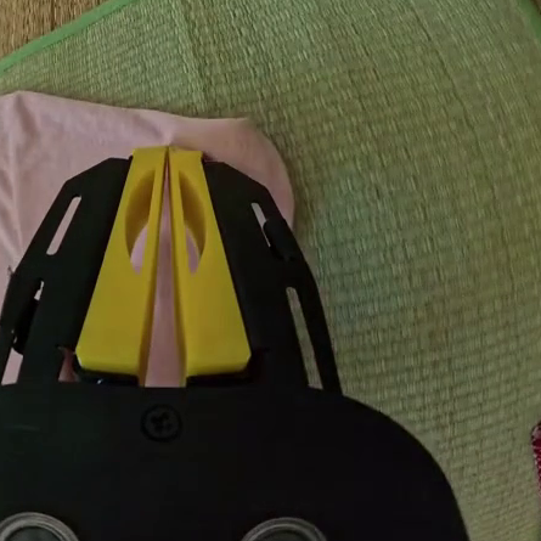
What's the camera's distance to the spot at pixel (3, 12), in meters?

0.175

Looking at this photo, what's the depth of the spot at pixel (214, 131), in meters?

0.155

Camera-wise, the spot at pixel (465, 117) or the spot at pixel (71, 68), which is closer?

spot at pixel (465, 117)

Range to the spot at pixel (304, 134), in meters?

0.155

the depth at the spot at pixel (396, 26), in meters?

0.143

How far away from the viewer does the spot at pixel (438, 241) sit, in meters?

0.151

